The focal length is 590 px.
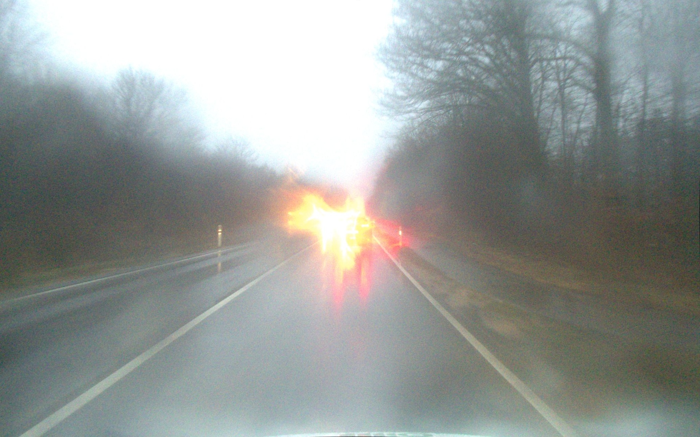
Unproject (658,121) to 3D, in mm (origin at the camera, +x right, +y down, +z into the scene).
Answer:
(8524, -2526, 16593)

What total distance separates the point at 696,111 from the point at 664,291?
15.1 ft

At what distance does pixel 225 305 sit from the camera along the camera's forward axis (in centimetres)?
1011

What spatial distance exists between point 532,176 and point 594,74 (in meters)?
10.00

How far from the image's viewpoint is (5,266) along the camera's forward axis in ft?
61.4

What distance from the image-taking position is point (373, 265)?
24519 millimetres

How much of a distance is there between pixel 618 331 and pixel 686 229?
851 centimetres

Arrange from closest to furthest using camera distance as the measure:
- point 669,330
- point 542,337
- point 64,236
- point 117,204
point 669,330 → point 542,337 → point 64,236 → point 117,204

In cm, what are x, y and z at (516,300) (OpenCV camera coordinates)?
(284, 144, 1039)

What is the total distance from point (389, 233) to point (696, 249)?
16806 millimetres

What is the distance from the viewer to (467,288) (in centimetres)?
1279

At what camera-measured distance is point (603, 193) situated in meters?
18.0

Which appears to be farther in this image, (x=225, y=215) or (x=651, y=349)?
(x=225, y=215)

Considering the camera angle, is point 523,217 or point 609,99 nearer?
point 609,99

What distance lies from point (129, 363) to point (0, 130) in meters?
25.9

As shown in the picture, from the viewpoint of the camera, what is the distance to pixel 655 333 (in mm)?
6494

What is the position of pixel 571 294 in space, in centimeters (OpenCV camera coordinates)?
(470, 166, 1285)

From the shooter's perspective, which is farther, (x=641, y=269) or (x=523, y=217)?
(x=523, y=217)

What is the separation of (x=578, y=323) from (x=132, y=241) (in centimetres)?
2547

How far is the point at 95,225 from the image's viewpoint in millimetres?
26522

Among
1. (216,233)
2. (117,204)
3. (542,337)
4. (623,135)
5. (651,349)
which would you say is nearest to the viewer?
(651,349)

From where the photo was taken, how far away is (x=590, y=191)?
18.1m

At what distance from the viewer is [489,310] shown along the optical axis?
9976 mm
